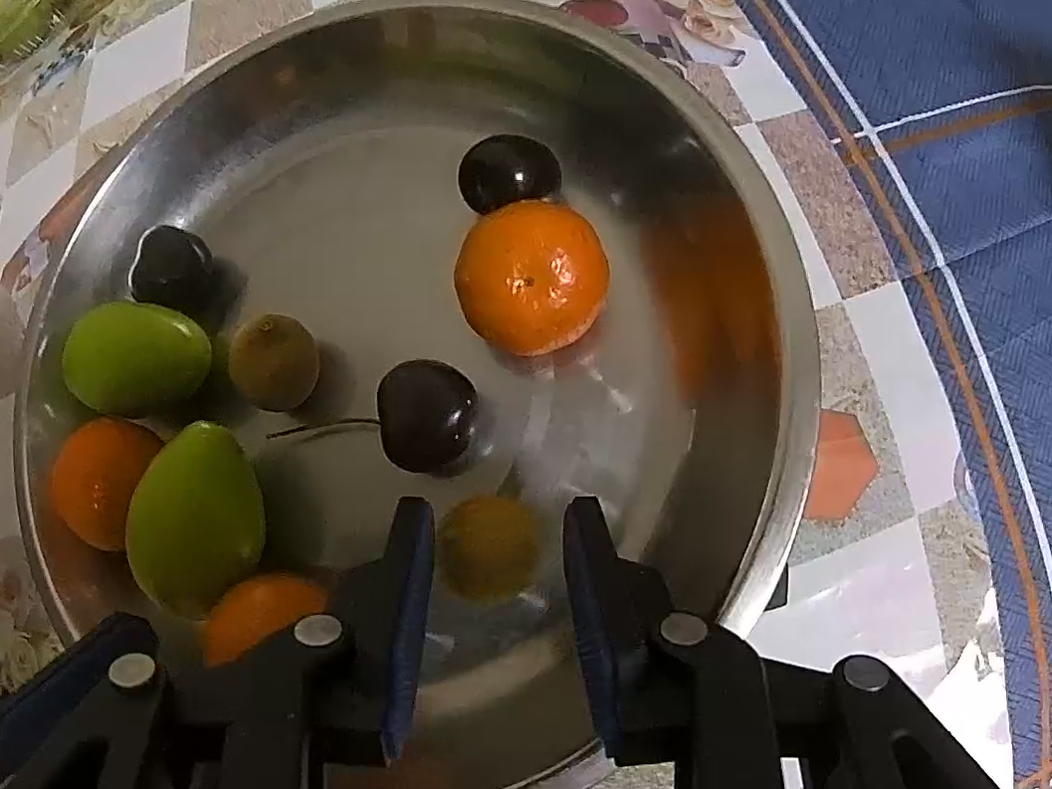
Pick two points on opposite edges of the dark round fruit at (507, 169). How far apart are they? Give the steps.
Real size ≈ 2.7 cm
Edges: (457, 182), (556, 157)
Size in pixels = √((556 - 457)² + (182 - 157)²) = 102 px
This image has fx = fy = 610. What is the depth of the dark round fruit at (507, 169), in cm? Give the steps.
Depth = focal length · real size / size in pixels = 610 · 2.7 / 102 = 16.1 cm
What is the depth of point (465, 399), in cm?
14.3
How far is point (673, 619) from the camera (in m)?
0.080
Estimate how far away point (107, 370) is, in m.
0.157
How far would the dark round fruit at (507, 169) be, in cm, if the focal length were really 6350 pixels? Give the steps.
Depth = focal length · real size / size in pixels = 6350 · 2.7 / 102 = 168.1 cm
